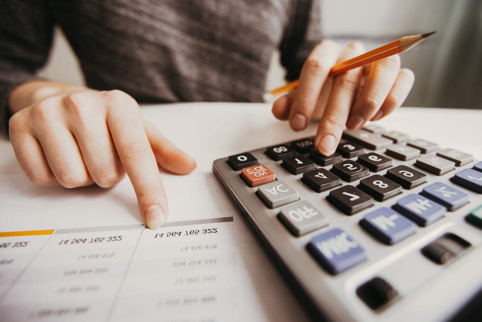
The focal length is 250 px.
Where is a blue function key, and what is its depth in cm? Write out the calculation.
Position in the image: (336, 250)
Endpoints: (308, 244), (366, 257)
Apparent span = √((366 - 308)² + (257 - 244)²) = 59 px
Actual span ≈ 1.6 cm
Distance from the camera = focal length × actual span / apparent span = 250 × 1.6 / 59 = 6.8 cm
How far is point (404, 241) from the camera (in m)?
0.07
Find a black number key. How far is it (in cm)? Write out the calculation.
Position in the image: (349, 199)
Endpoints: (327, 196), (372, 203)
Apparent span = √((372 - 327)² + (203 - 196)²) = 46 px
Actual span ≈ 1.5 cm
Distance from the camera = focal length × actual span / apparent span = 250 × 1.5 / 46 = 8.2 cm
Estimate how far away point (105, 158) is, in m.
0.10
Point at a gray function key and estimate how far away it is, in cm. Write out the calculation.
Position in the image: (367, 139)
Endpoints: (343, 133), (391, 145)
Apparent span = √((391 - 343)² + (145 - 133)²) = 49 px
Actual span ≈ 2.4 cm
Distance from the camera = focal length × actual span / apparent span = 250 × 2.4 / 49 = 12.2 cm
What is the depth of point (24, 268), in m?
0.07
